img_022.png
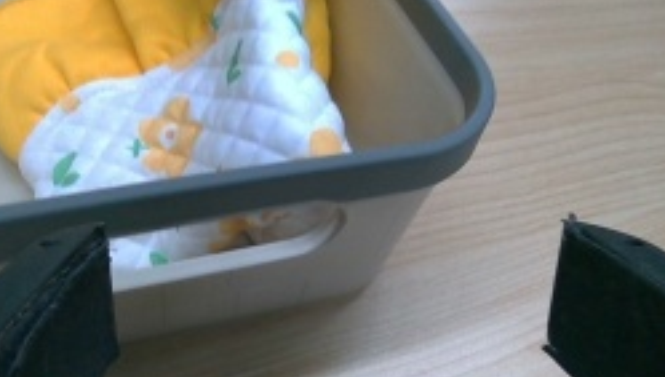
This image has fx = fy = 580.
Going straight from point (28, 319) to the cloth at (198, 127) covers 13.8 cm.
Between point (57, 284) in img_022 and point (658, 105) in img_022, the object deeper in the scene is point (658, 105) in img_022.
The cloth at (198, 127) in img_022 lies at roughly 19.9 cm from the camera.
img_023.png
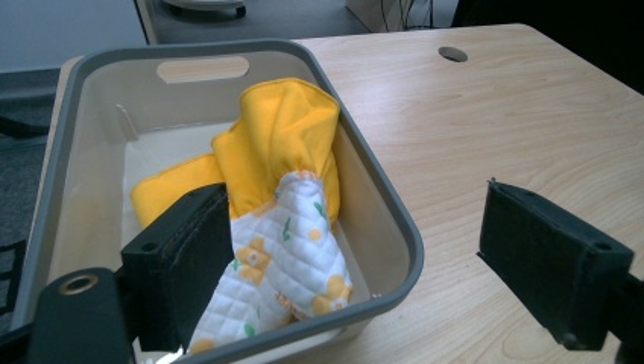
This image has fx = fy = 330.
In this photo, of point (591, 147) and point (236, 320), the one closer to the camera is point (236, 320).
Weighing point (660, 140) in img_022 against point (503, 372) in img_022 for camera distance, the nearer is point (503, 372) in img_022.
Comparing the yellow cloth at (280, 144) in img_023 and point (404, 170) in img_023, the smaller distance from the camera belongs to the yellow cloth at (280, 144) in img_023.
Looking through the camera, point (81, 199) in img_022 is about 12.1 cm away.
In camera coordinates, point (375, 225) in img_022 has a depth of 17.6 cm.
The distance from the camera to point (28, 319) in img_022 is 6.6 cm.
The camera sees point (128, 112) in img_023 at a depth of 30.7 cm.
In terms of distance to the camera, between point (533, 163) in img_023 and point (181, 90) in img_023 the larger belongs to point (533, 163) in img_023.
